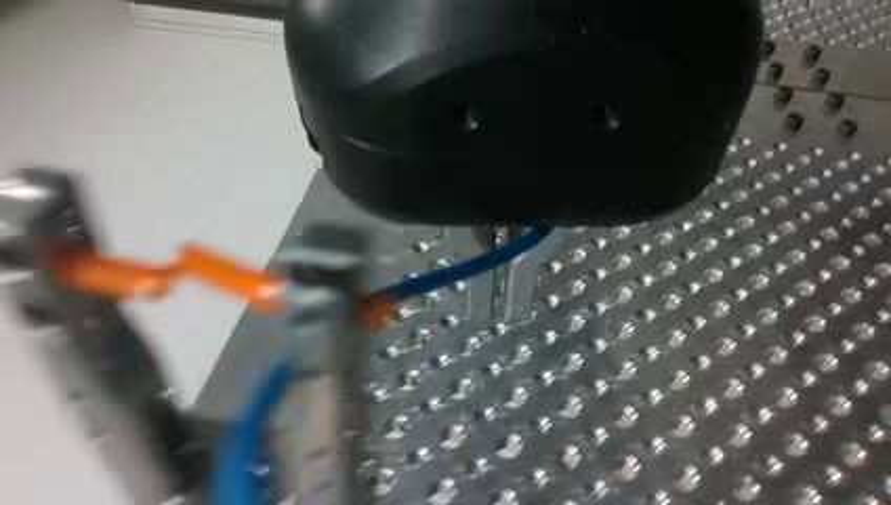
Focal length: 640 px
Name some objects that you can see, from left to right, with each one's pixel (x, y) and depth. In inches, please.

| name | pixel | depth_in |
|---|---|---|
| metal plate | [734, 346] | 10.2 |
| black bolt | [774, 72] | 16.3 |
| black bolt | [782, 97] | 15.4 |
| black bolt | [793, 123] | 14.6 |
| black bolt | [812, 53] | 17.0 |
| black bolt | [820, 76] | 16.2 |
| black bolt | [835, 99] | 15.5 |
| black bolt | [845, 129] | 14.5 |

